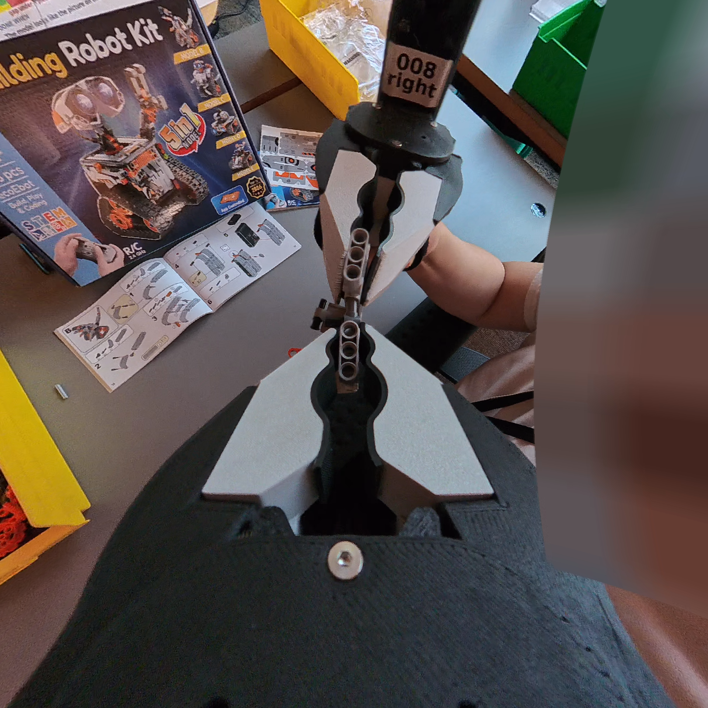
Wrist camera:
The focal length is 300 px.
Query: Between the desk @ x=229, y=364 and the point at x=619, y=671, which is at greater depth?
Result: The desk @ x=229, y=364.
Query: How far is the point at x=357, y=40 from me, looking through this camera? Report lengths in cm.
Result: 53.9 centimetres.
Query: What's the camera depth reading for the point at x=153, y=382? Report lengths in cm.
Result: 43.1 centimetres.
Query: Work out which of the point at x=517, y=495 and the point at x=701, y=689 is closer to the camera.
Result: The point at x=517, y=495.
Query: please estimate depth for the point at x=707, y=653
Report lengths in cm.
Result: 18.6 centimetres.
